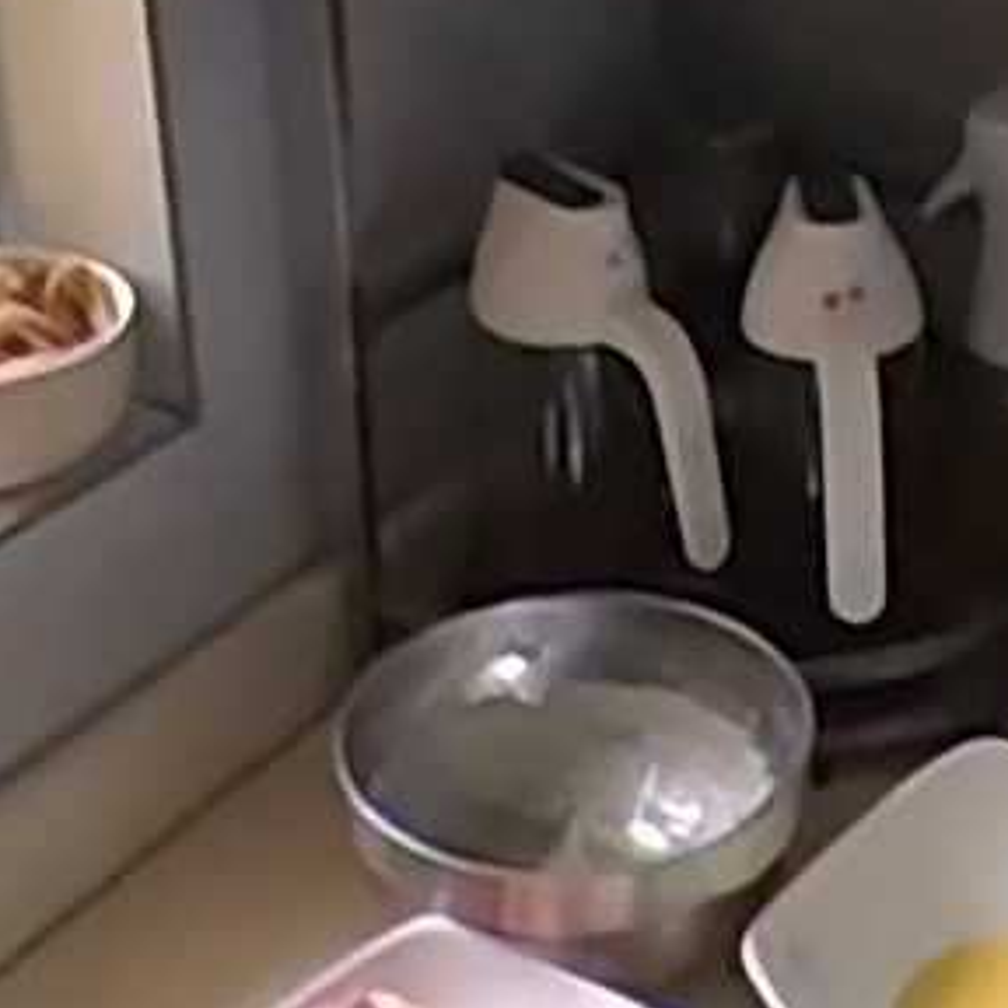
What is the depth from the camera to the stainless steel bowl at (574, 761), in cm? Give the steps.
Opposite edges: (333, 770), (812, 770)
Physical span parallel to the image plane ≈ 16.2 cm
Span in pixels = 812 - 333 = 479 px
Focal length ≈ 2350 px
Depth = focal length × physical span / span in pixels = 2350 × 16.2 / 479 = 79.5 cm
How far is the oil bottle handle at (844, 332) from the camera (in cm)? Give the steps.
Opposite edges: (850, 174), (847, 626)
Physical span parallel to the image plane ≈ 16.3 cm
Span in pixels = √((850 - 847)² + (626 - 174)²) = 452 px
Depth = focal length × physical span / span in pixels = 2350 × 16.3 / 452 = 84.7 cm
